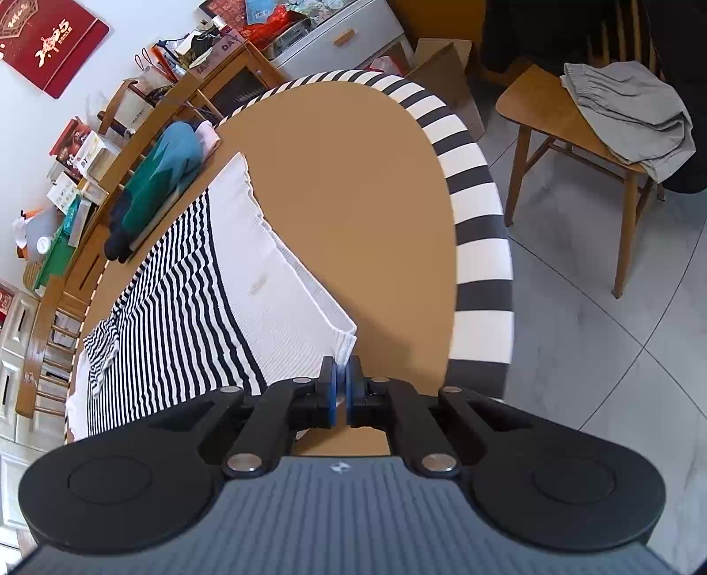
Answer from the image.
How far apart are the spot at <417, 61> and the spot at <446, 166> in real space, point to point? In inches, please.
about 46.4 in
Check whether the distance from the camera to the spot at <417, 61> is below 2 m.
yes
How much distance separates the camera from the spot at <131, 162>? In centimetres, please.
about 80.2 cm
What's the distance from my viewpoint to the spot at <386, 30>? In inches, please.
about 40.0 in
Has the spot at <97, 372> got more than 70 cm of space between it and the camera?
no
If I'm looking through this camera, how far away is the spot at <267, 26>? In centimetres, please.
about 85.3 cm
